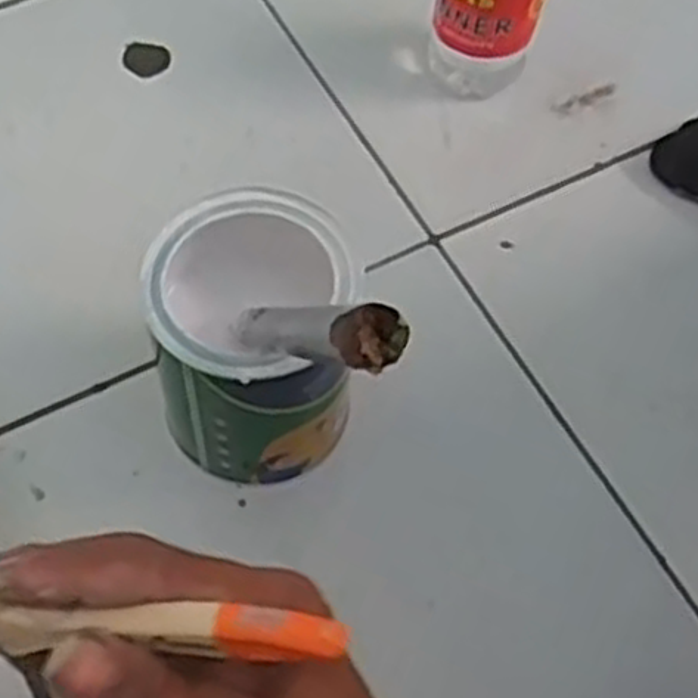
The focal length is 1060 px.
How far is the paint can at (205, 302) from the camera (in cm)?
51.5
